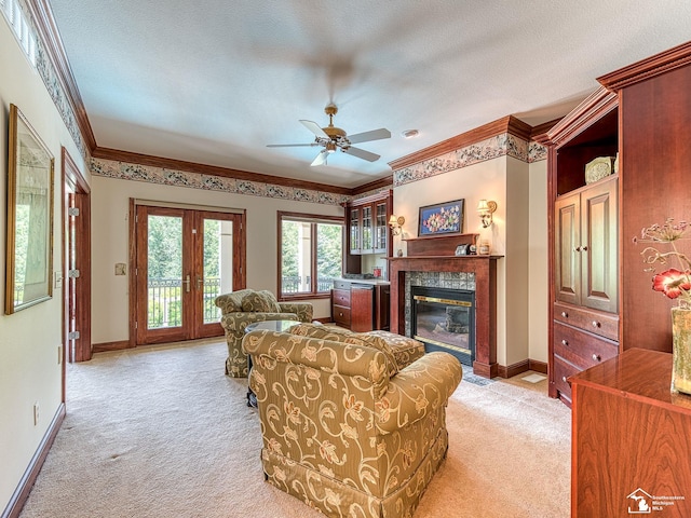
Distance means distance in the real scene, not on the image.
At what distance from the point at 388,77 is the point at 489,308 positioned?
8.27 ft

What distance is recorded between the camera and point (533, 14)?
79.5 inches

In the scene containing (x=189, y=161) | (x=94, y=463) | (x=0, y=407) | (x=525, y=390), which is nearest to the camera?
(x=0, y=407)

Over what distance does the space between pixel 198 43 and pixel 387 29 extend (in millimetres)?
1285

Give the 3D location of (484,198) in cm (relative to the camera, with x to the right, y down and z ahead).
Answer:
(158, -69, 383)

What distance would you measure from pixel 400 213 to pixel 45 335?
410cm

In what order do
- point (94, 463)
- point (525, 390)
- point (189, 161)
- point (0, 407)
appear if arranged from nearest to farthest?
1. point (0, 407)
2. point (94, 463)
3. point (525, 390)
4. point (189, 161)

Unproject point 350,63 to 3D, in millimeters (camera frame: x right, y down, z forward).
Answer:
(37, -1472, 2529)

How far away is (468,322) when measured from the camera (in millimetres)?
4035

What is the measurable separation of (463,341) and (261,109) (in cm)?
344

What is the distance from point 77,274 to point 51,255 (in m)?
2.27

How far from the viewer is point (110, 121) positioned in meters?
3.64

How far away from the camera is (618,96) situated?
2.16m

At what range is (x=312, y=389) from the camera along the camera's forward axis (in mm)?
1587

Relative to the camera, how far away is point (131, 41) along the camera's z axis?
229 centimetres

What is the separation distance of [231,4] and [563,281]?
3.25m

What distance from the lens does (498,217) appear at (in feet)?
12.1

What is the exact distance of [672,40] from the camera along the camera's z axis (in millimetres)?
2262

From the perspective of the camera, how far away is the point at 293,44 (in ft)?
7.63

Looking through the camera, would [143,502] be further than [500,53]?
No

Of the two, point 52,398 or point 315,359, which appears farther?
point 52,398

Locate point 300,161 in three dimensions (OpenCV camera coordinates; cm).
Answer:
(-67, -146, 504)

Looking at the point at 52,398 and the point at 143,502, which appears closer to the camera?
the point at 143,502
